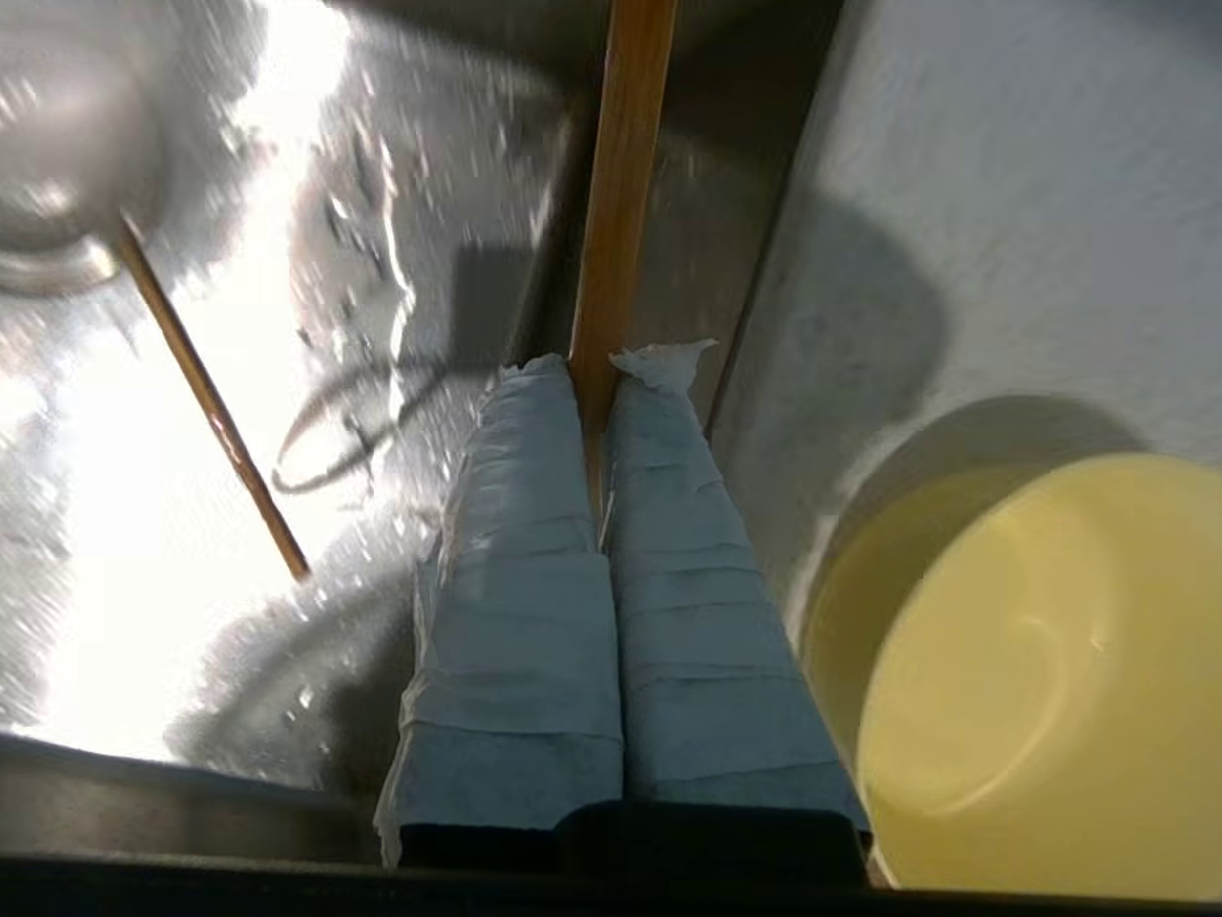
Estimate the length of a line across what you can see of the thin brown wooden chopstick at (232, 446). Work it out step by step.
Physical span ≈ 18.8 cm
Opposite edges: (117, 226), (301, 578)
Span in pixels = √((301 − 117)² + (578 − 226)²) = 397 px
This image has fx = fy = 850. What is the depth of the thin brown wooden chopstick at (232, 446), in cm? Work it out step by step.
Depth = focal length × physical span / span in pixels = 850 × 18.8 / 397 = 40.3 cm
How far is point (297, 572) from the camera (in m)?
0.42
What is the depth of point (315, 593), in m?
0.43
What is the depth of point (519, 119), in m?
0.42
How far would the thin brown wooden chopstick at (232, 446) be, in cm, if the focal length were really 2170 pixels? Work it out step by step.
Depth = focal length × physical span / span in pixels = 2170 × 18.8 / 397 = 102.8 cm
